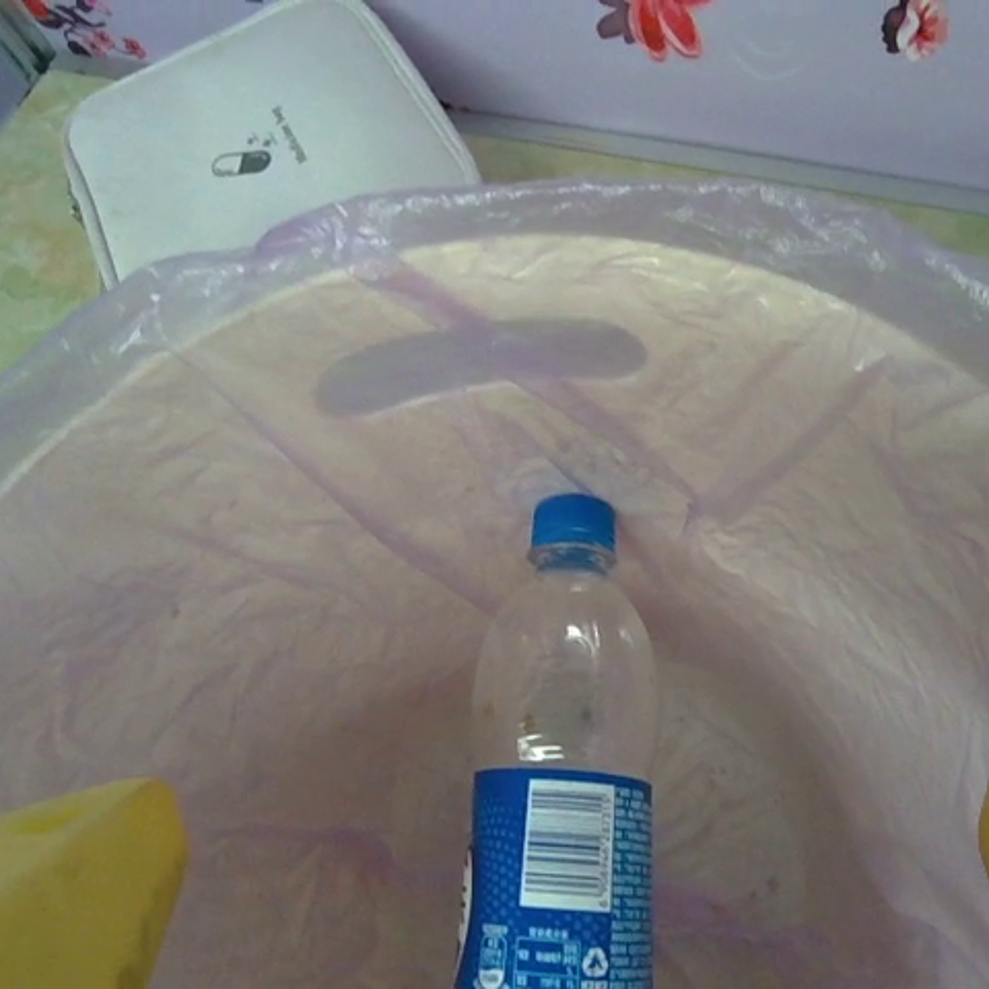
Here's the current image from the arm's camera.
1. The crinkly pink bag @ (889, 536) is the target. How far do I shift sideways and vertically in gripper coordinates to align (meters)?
right by 0.082 meters, down by 0.024 meters
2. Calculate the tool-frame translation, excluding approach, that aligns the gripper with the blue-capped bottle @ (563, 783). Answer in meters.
left by 0.002 meters, down by 0.098 meters
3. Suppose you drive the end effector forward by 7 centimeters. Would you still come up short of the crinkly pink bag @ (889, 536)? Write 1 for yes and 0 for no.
1
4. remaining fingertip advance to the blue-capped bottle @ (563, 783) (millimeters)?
approximately 104 millimeters
